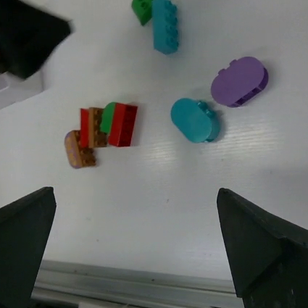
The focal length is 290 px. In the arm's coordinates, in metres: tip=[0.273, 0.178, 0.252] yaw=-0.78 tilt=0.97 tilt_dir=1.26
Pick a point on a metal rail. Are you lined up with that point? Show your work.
Metal rail: pixel (140, 284)
Going straight down, the gripper lands at: (252, 167)
Offset right in the image ≈ -0.171 m
Offset up in the image ≈ -0.196 m
Image right, in the arm's axes = (cos(yaw), sin(yaw)) = (cos(-0.78), sin(-0.78)) = (0.711, -0.703)
Image up, in the arm's axes = (-sin(yaw), cos(yaw)) = (0.703, 0.711)
Move = offset right · image right + offset up · image up = -0.171 · (0.711, -0.703) + (-0.196) · (0.703, 0.711) = (-0.259, -0.019) m
Target = tip + move = (0.273, 0.178) + (-0.259, -0.019) = (0.014, 0.159) m
Length of the move = √((-0.259)² + (-0.019)²) = 0.260 m
Lined up (within 0.02 m)? 0.260 ≥ 0.02, so no
